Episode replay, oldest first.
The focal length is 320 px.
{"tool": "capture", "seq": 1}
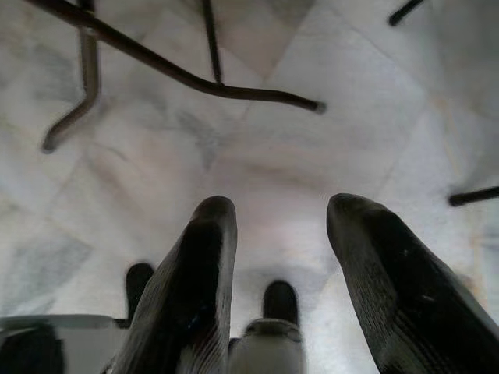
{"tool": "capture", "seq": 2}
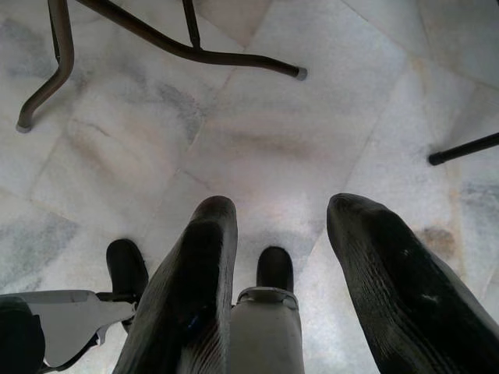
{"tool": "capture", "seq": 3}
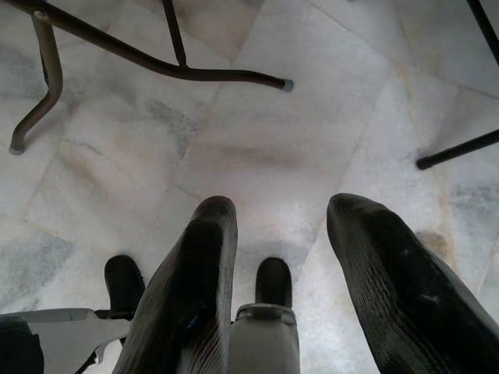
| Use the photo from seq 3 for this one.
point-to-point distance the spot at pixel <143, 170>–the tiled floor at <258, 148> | 0.260 metres |
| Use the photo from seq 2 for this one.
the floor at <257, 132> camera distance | 0.676 metres |
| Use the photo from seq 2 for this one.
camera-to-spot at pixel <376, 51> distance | 0.687 metres |
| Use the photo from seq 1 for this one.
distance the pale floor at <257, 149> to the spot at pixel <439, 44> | 0.493 metres |
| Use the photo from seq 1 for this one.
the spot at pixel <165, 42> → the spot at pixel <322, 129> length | 0.461 metres |
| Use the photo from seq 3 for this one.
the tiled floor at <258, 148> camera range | 0.683 metres |
